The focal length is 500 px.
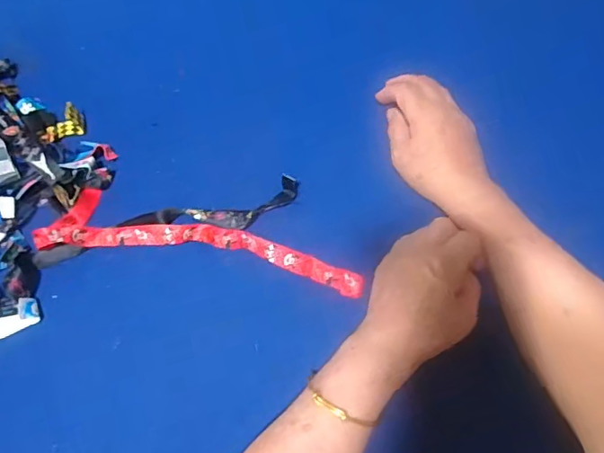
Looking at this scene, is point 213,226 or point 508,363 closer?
point 508,363

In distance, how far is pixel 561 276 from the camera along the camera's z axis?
0.399 meters

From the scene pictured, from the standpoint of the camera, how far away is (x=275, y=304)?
459 millimetres

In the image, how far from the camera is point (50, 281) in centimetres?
47.7

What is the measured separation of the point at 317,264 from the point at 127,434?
220mm

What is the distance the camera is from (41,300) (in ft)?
1.535

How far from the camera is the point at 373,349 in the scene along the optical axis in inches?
15.08

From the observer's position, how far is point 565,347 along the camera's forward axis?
385 mm

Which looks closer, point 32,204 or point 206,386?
point 206,386

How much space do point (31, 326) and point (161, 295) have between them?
0.120 metres

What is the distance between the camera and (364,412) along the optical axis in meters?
0.369

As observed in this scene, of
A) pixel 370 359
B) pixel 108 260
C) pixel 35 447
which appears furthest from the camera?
pixel 108 260

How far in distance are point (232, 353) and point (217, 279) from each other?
69mm

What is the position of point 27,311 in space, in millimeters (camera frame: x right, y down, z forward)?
(-247, 76, 451)

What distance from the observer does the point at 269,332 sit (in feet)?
1.485

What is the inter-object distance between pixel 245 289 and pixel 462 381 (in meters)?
0.207

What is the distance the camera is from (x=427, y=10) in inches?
29.99

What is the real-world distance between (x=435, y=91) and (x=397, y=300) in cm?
22.7

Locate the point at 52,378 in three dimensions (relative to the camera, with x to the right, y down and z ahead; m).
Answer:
(-0.218, 0.133, 0.439)

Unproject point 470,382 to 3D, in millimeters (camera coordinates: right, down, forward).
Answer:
(145, 134, 432)

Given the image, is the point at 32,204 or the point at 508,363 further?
the point at 32,204

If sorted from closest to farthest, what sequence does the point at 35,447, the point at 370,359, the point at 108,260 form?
the point at 370,359
the point at 35,447
the point at 108,260

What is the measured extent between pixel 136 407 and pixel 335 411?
0.585 feet
